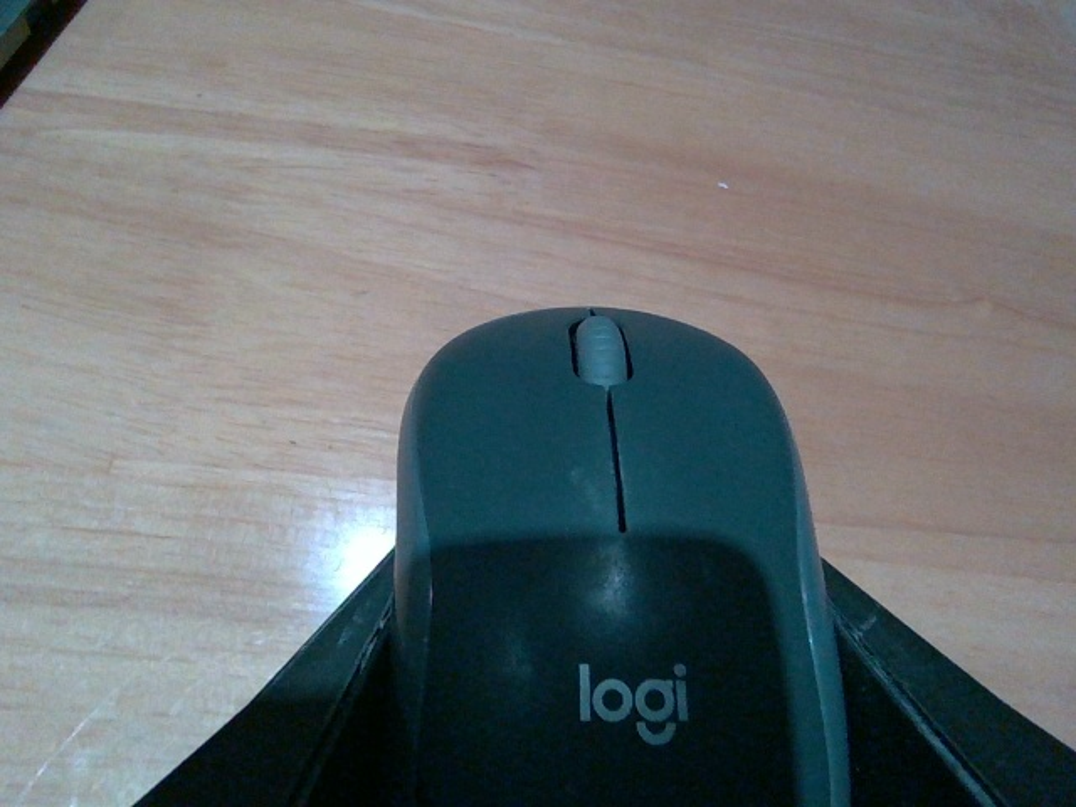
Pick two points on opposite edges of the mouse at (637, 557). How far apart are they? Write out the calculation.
True size ≈ 5.1 cm
Edge pixels: (395, 557), (817, 557)
Size in pixels = 817 - 395 = 422 px
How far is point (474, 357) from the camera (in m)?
0.096
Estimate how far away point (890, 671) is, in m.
0.070
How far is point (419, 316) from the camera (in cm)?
14.3
